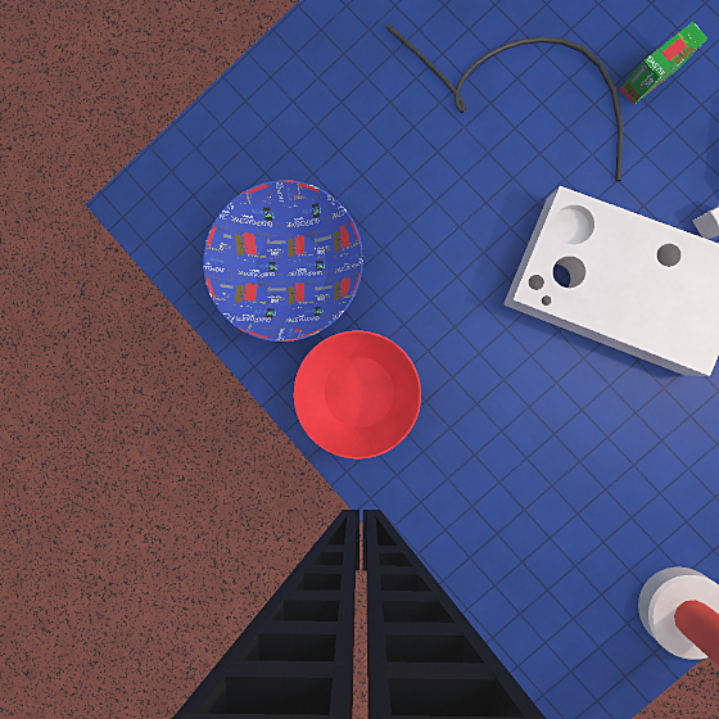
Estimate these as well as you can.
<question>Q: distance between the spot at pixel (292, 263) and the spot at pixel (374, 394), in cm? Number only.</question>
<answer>18.5</answer>
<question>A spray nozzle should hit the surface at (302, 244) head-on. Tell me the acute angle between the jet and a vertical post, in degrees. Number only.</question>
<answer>0</answer>
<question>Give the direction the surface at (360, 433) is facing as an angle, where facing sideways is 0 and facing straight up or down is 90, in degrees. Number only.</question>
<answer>42</answer>
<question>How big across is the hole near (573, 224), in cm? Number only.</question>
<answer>4.3</answer>
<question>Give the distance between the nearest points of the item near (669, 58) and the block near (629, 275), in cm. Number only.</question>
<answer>13.6</answer>
